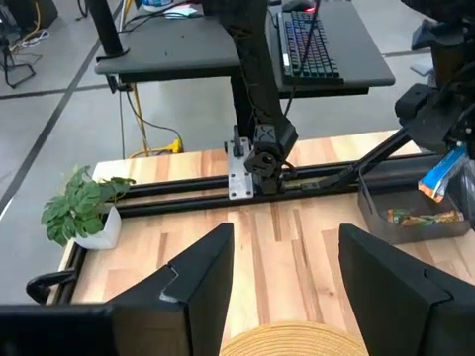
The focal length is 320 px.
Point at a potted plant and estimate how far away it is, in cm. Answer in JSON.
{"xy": [79, 217], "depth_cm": 52.1}
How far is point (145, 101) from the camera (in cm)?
248.9
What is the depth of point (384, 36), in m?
2.967
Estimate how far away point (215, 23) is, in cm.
95.0
